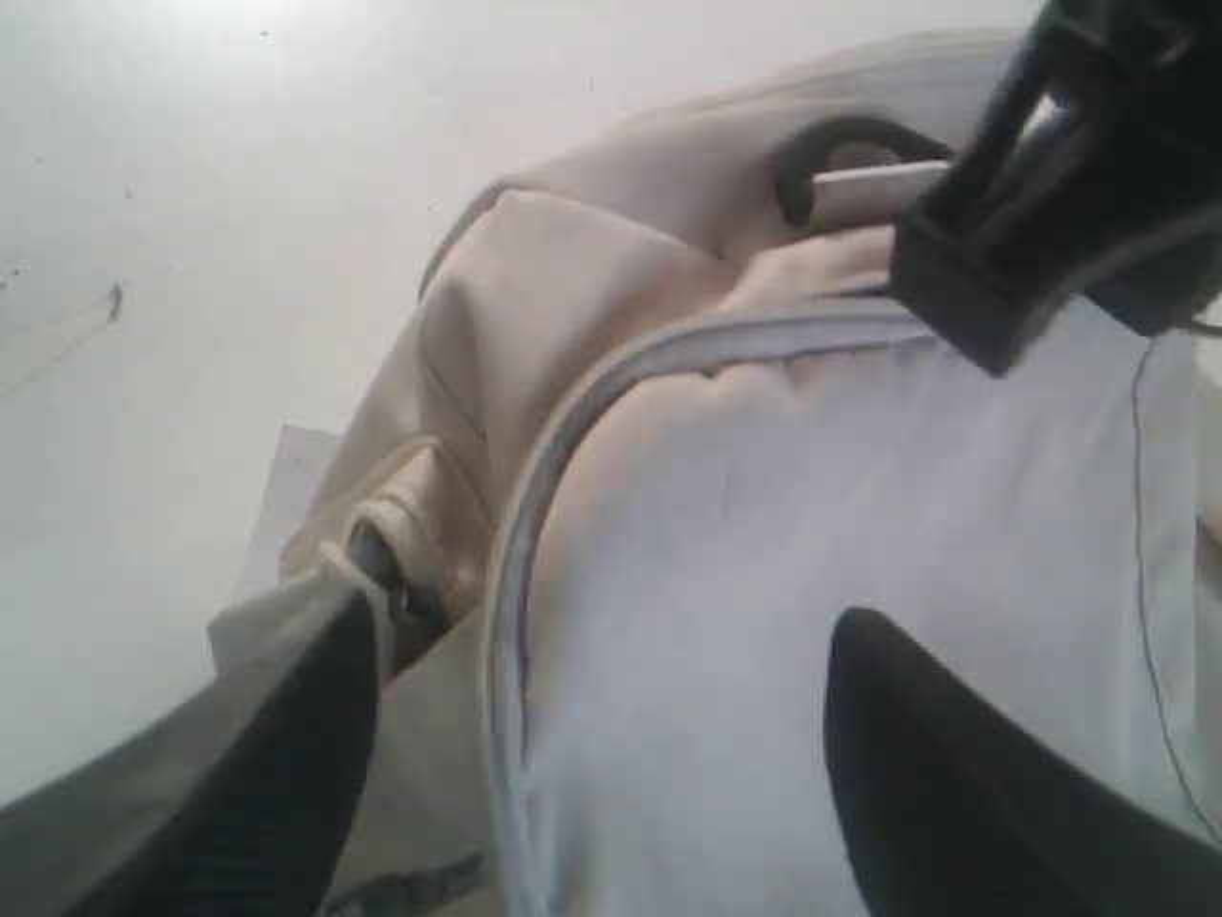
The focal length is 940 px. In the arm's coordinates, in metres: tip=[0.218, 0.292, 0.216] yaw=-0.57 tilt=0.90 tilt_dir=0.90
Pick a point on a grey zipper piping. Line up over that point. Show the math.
Grey zipper piping: pixel (512, 554)
Where the gripper would land: (561, 743)
Gap right in the image ≈ -0.012 m
Gap up in the image ≈ 0.026 m
Image right, in the arm's axes = (cos(yaw), sin(yaw)) = (cos(-0.57), sin(-0.57)) = (0.842, -0.540)
Image up, in the arm's axes = (-sin(yaw), cos(yaw)) = (0.540, 0.842)
Move = gap right × image right + gap up × image up = -0.012 × (0.842, -0.540) + 0.026 × (0.540, 0.842) = (0.004, 0.028) m
Goal = tip + move = (0.218, 0.292) + (0.004, 0.028) = (0.222, 0.320) m
Distance to move = √(0.004² + 0.028²) = 0.028 m
Lined up before moving (within 0.02 m)? 0.028 ≥ 0.02, so no
